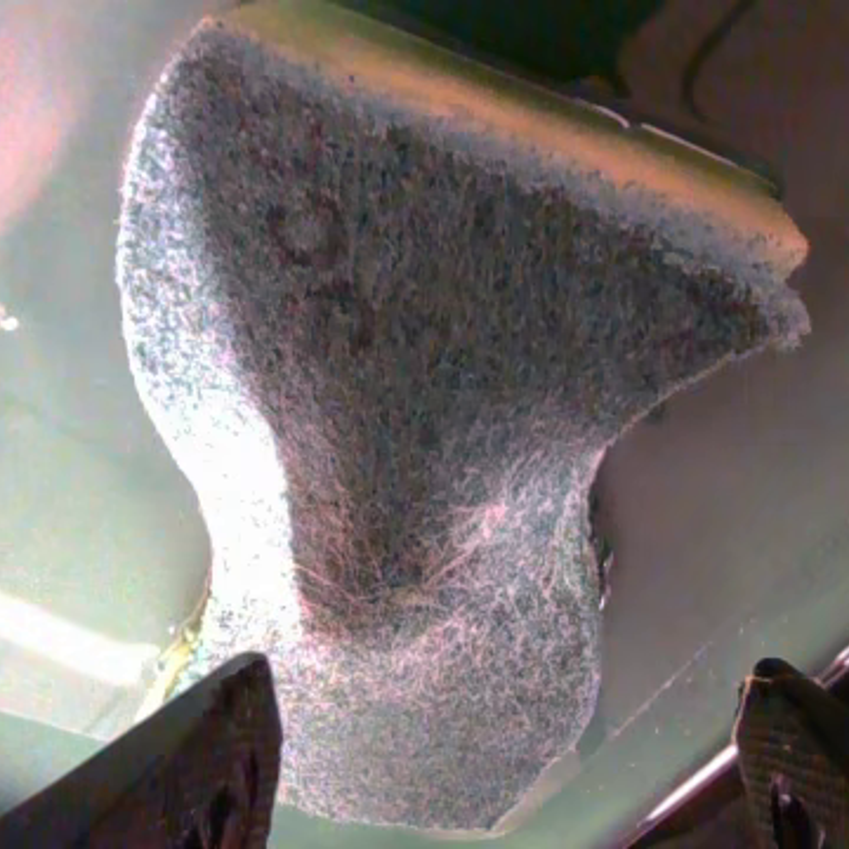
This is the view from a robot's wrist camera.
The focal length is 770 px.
Input: How far are you from the rough grey-green sponge? Measure from the fingertips. I need it in centimeters. Reply in plain English.
Output: 5.0 centimeters, roughly.
